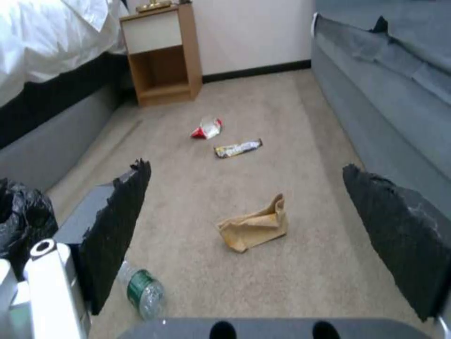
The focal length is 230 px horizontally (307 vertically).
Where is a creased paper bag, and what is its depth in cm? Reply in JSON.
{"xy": [254, 226], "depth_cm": 58.3}
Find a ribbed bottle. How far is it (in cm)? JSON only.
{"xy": [142, 289], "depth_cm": 47.0}
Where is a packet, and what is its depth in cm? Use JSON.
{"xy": [206, 128], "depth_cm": 110.8}
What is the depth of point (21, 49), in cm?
81.5
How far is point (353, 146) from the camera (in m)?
0.852
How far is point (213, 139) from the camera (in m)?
1.083
